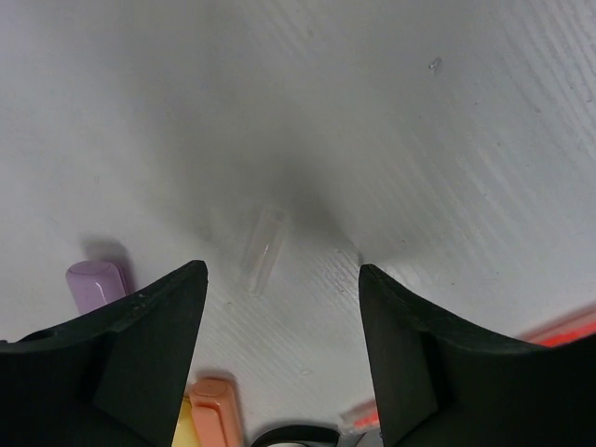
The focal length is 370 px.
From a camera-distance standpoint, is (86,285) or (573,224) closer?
(573,224)

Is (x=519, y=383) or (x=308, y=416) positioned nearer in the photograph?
(x=519, y=383)

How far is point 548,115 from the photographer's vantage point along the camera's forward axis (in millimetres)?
118

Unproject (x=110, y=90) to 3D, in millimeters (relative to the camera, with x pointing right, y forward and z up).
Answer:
(-69, 136, 52)

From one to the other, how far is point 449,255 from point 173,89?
123mm

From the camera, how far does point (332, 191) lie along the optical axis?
140 millimetres

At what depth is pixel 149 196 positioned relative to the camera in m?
0.153

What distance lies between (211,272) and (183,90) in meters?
0.077

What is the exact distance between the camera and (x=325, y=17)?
11.5 centimetres

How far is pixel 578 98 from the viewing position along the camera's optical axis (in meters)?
0.115

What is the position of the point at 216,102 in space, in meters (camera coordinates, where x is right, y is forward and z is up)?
(-0.028, 0.132, 0.046)

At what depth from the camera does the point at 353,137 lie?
130mm

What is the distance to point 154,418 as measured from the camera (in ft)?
0.317

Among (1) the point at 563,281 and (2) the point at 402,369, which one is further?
(1) the point at 563,281

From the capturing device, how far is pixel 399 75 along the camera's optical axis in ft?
0.392

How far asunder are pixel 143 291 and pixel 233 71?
8.0cm

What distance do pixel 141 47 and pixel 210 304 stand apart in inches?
4.35
